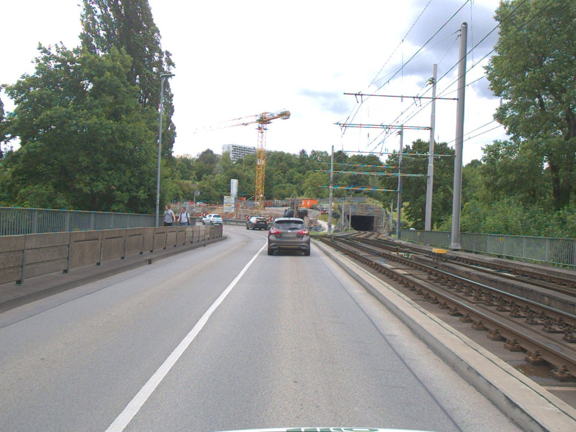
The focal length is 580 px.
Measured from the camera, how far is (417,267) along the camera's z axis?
1923cm

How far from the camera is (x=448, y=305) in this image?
10.4 meters

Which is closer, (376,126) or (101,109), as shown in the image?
(101,109)

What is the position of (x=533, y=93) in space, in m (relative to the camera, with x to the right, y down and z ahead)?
(24.49, -11.64, 57.42)

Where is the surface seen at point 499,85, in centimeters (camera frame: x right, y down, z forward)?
(2306, -1352, 6282)

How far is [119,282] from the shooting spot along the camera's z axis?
12.9 m

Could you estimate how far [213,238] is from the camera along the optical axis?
36.5 m

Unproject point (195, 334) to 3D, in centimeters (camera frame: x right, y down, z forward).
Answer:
(-118, 144, 743)

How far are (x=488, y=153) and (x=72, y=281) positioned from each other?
52.9 m

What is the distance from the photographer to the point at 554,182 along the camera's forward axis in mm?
54459

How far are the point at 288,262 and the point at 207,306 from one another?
10299 millimetres

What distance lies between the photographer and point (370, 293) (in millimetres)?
11851

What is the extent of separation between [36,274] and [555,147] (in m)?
51.2

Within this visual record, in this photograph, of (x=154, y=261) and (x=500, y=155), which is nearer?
(x=154, y=261)

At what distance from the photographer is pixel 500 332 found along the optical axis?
308 inches

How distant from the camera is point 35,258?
419 inches

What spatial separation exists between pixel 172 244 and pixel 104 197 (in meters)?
12.0

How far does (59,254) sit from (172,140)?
39.5 m

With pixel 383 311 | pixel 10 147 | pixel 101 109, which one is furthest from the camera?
pixel 10 147

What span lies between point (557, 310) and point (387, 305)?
2.81 meters

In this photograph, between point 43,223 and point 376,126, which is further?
point 376,126

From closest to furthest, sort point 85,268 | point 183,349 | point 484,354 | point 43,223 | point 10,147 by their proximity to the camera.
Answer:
point 484,354 < point 183,349 < point 85,268 < point 43,223 < point 10,147

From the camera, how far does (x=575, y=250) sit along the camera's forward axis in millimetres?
19338
